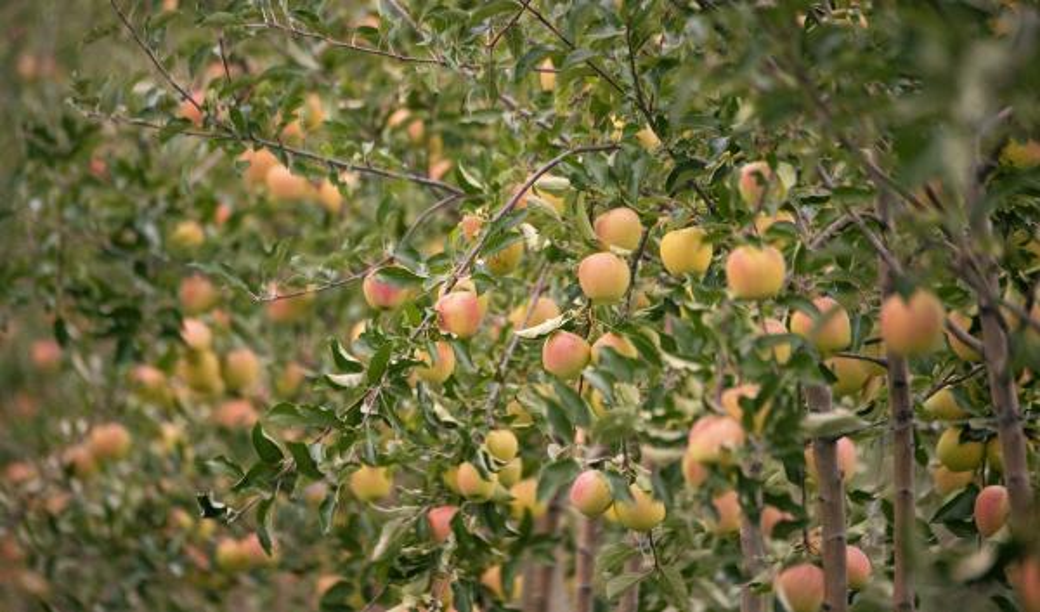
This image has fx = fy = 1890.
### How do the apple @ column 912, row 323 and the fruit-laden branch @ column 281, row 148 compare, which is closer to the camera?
the apple

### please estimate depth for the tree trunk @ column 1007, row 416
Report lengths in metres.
2.079 metres

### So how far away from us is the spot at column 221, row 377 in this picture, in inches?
147.2 inches

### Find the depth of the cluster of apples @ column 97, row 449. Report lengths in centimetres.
387.3 centimetres

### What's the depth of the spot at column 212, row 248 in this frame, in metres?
3.618 metres

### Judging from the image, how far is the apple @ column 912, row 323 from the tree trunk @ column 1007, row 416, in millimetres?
197 millimetres

